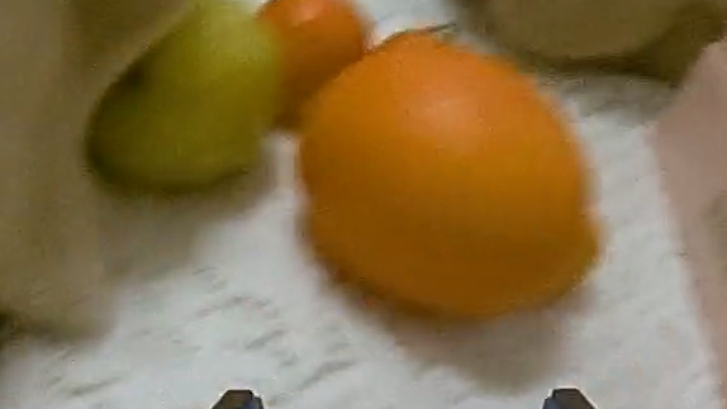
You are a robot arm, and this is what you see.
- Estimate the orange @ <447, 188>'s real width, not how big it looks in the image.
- 0.071 meters
